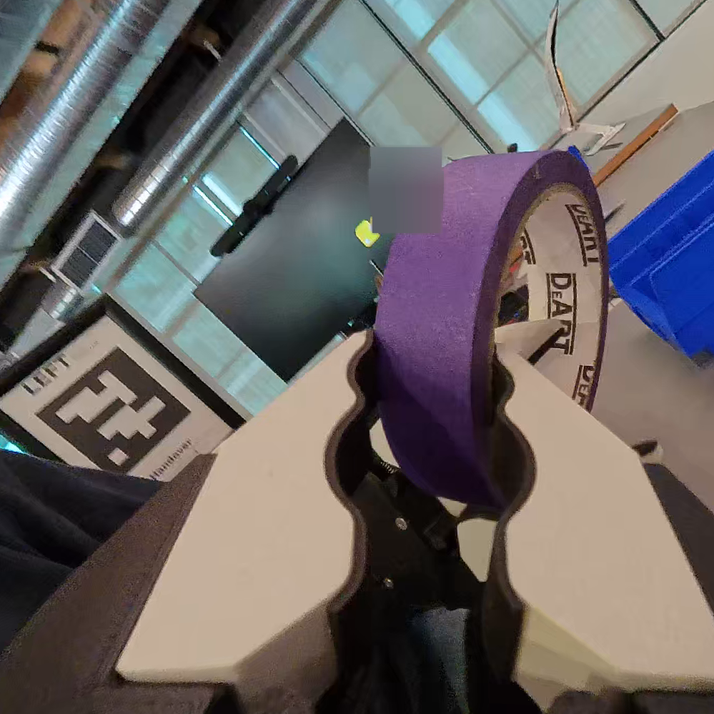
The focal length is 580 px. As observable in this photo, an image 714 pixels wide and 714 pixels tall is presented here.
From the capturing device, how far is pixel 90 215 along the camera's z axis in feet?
16.522

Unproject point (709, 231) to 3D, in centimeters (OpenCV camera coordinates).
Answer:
(25.6, -8.9, 39.4)

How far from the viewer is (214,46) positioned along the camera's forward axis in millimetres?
4736

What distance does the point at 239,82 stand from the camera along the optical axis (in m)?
4.645

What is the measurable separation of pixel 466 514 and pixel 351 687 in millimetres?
278

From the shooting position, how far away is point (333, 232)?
407.3 centimetres

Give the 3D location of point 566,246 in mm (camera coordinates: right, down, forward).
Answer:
(66, -33, 174)

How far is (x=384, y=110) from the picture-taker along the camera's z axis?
5177 millimetres

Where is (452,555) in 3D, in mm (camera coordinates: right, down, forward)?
(39, 80, 222)

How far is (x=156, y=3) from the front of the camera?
128.92 inches

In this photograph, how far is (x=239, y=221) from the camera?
407.5 cm

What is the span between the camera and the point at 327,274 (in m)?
4.160

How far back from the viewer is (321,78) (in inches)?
205.32
